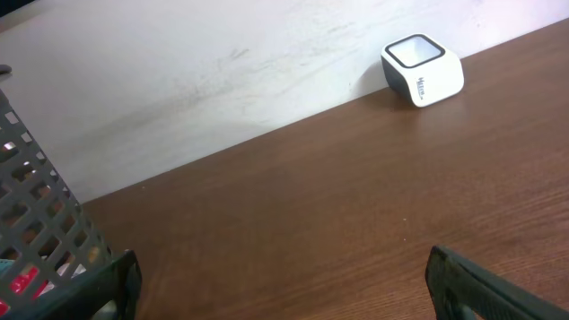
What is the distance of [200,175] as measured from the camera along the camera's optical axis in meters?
0.59

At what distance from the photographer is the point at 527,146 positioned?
33.3cm

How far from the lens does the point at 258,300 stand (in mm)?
295

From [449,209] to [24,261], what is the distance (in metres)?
0.41

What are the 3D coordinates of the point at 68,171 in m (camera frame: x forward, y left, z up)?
(0.657, 0.491, -0.026)

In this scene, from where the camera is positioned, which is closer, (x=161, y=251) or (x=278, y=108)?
(x=161, y=251)

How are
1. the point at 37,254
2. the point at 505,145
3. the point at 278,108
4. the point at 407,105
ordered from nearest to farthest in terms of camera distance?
1. the point at 37,254
2. the point at 505,145
3. the point at 407,105
4. the point at 278,108

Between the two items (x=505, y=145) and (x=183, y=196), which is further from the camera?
(x=183, y=196)

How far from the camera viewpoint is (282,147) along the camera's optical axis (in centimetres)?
56.1

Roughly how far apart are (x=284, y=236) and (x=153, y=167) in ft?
1.43

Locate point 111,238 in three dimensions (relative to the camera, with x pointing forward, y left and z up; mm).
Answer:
(509, 304, -139)

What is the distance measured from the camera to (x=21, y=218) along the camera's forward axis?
0.27 meters

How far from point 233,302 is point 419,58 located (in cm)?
46.1

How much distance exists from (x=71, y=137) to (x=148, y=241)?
1.112 feet

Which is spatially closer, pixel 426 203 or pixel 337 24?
pixel 426 203

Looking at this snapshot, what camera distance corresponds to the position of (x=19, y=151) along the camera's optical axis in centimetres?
28.7

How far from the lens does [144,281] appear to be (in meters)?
0.39

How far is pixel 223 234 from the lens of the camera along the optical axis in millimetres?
405

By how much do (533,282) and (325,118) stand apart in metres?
0.43

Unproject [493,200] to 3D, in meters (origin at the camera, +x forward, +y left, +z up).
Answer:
(0.290, -0.210, -0.041)

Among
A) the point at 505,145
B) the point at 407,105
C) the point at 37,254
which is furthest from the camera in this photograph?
the point at 407,105

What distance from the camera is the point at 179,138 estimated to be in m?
0.64
